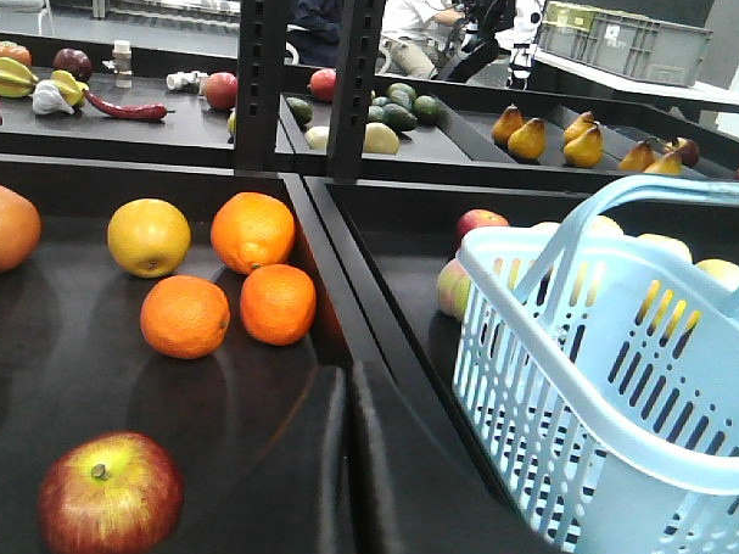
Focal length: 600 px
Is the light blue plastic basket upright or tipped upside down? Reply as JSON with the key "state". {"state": "upright"}
Can you tell how far the surface at column 151, row 98 is from the camera? It's 129.2 centimeters away.
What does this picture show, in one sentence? It shows a black display stand with fruit and vegetables sorted into sections, a light blue plastic basket on the right, and people in the background.
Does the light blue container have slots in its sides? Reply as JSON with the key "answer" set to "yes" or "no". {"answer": "yes"}
